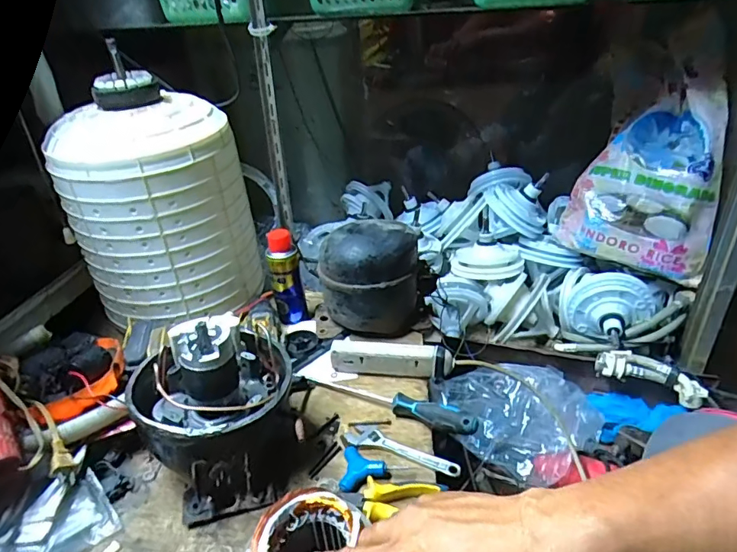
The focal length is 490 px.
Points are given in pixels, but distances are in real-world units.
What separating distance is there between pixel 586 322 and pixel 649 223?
0.204m

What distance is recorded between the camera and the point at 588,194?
35.71 inches

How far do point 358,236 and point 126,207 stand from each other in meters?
0.335

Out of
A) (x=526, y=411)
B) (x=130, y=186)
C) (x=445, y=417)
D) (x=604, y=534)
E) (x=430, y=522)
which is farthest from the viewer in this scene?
(x=526, y=411)

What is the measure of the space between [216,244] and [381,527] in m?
0.540

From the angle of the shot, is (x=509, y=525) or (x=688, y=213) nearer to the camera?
(x=509, y=525)

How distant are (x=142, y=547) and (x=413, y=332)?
463mm

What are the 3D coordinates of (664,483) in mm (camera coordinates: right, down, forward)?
(190, 133, 314)

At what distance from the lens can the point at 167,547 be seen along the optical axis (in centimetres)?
51.6

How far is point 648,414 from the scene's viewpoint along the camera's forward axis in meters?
0.832

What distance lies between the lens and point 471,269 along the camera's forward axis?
38.36 inches

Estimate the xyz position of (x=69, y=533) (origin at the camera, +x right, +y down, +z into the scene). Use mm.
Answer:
(-314, 271, 516)

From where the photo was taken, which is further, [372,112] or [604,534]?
[372,112]

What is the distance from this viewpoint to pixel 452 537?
0.317 metres

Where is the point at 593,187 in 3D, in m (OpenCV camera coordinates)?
(0.412, -0.161, 0.896)

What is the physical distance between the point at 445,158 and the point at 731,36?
67.0cm

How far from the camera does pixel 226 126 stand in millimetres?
770

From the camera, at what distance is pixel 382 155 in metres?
1.447

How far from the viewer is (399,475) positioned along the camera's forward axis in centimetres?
57.4

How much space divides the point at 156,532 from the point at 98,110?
0.590 metres

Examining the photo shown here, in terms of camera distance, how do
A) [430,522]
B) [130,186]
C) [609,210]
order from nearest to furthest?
[430,522]
[130,186]
[609,210]

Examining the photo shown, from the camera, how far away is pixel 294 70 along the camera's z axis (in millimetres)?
1132
